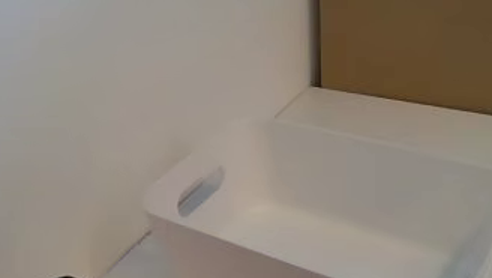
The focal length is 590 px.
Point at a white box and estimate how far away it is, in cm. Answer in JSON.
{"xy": [288, 223], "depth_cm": 67.3}
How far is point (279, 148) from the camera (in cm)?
65.0
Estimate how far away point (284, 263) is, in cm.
45.5
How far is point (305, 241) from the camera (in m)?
0.65
